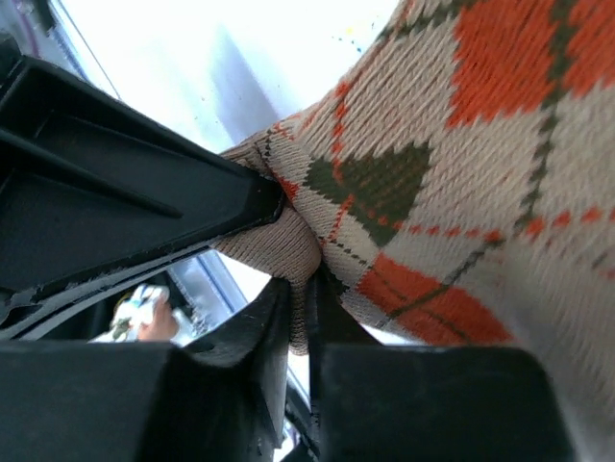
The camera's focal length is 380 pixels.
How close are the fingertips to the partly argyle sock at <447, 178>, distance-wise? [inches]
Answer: 3.3
